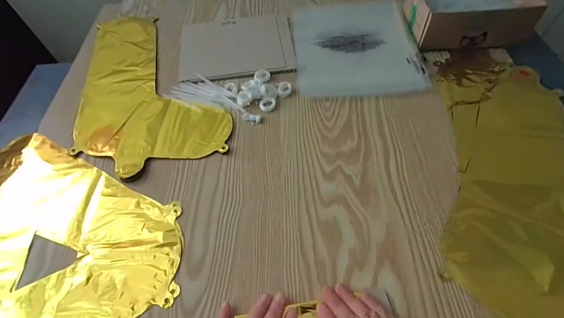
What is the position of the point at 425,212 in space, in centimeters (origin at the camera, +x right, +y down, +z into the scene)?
(17.8, 6.7, 36.9)

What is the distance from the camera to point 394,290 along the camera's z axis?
320 mm

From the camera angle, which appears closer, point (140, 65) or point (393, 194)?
point (393, 194)

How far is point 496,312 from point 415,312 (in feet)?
0.27

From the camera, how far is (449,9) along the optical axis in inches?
21.33

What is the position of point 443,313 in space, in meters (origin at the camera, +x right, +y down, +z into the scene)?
(0.168, 0.161, 0.307)

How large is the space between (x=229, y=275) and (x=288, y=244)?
78 mm

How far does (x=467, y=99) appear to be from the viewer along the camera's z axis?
1.529 feet

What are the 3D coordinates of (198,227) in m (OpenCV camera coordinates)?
(-0.107, 0.087, 0.372)

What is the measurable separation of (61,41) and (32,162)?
79.2 cm

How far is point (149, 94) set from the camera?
20.35 inches

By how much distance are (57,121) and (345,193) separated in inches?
20.10

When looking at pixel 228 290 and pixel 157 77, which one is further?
pixel 157 77

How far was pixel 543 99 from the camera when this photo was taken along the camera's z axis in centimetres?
45.4

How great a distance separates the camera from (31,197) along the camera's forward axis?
44.2cm

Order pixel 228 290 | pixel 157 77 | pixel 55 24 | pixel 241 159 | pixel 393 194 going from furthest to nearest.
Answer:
pixel 55 24 → pixel 157 77 → pixel 241 159 → pixel 393 194 → pixel 228 290

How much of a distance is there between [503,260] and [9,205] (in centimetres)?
66.2

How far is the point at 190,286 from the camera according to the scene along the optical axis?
1.089ft

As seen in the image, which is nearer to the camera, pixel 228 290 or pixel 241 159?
pixel 228 290

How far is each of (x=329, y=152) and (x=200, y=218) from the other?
0.20 metres

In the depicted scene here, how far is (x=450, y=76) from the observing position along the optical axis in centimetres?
50.3

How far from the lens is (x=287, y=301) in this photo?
31.6 centimetres

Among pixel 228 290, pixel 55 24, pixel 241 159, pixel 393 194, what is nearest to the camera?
pixel 228 290
